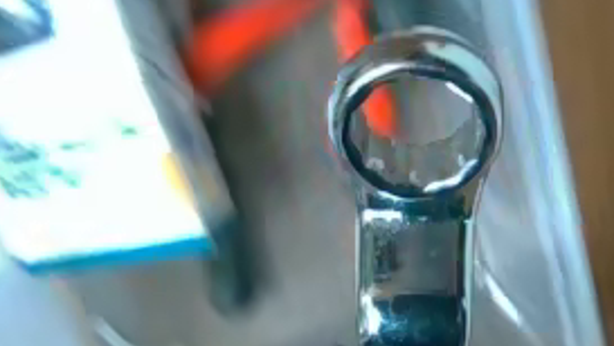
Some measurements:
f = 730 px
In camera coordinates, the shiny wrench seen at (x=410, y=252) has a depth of 8 cm.
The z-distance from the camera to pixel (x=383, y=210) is 8 cm.
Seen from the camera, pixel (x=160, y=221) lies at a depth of 24 cm.
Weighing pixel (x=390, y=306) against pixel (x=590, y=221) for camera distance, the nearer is pixel (x=390, y=306).
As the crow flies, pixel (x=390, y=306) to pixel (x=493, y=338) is 23 cm.
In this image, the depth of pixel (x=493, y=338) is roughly 30 cm.
